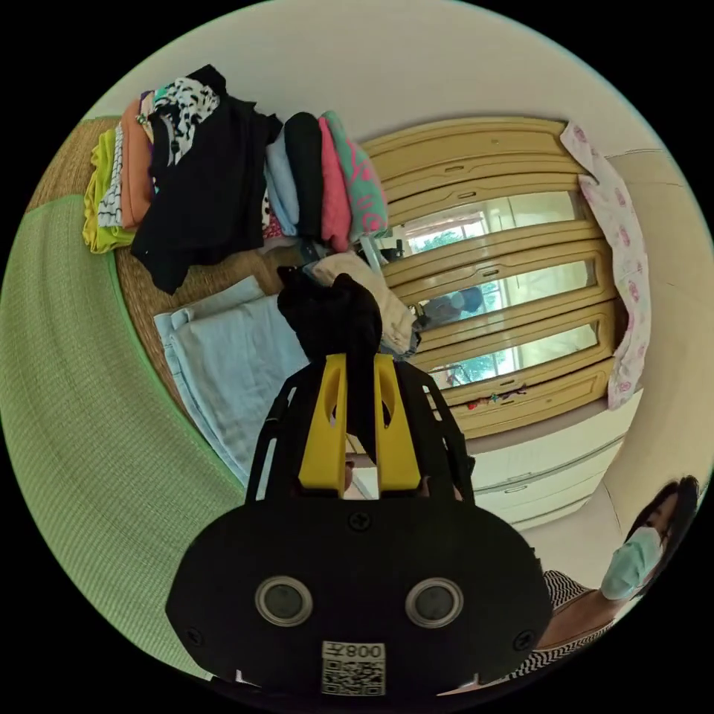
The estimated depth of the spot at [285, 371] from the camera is 0.538 metres.
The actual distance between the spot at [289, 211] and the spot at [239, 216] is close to 0.324 metres.
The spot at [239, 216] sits 0.333 metres from the camera.
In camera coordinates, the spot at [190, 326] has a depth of 0.310 metres.
